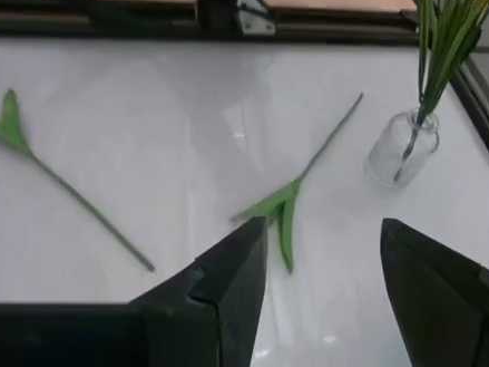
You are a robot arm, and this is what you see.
Input: How far is the green stem @ (57, 177) from where the fingertips are? Give it in cm. Roughly is fine.
Output: about 36cm
